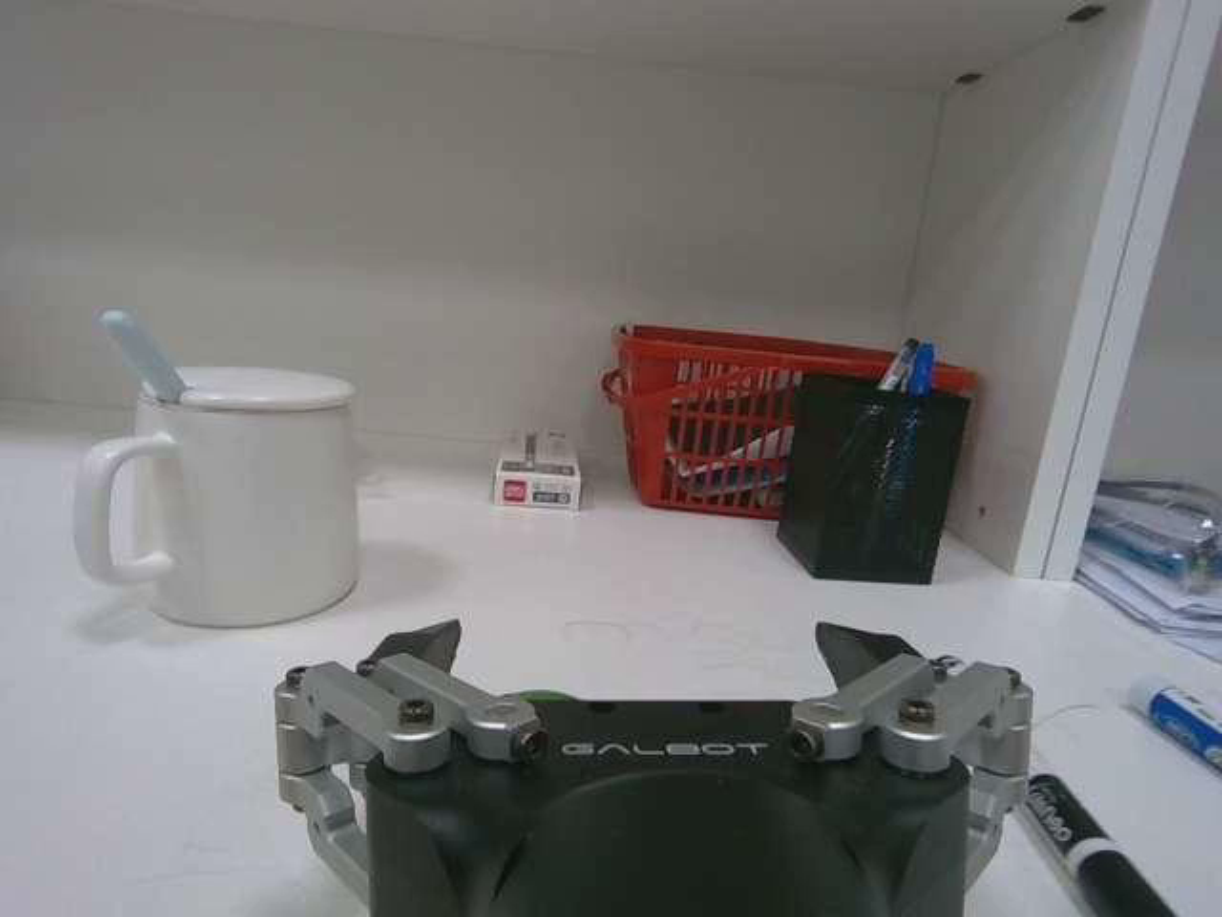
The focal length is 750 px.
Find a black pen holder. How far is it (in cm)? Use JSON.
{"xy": [875, 453], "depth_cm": 40.4}
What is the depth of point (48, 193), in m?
0.619
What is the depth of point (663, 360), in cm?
48.1
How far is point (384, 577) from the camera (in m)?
0.365
